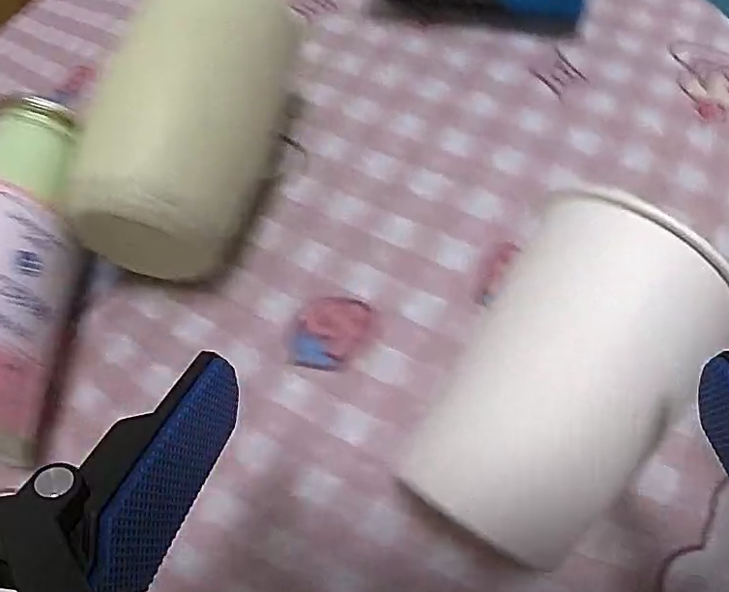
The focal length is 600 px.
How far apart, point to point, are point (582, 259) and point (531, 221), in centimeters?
They're about 8.8 centimeters apart.
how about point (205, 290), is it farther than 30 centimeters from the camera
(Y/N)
N
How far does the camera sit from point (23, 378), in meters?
0.189 meters from the camera.
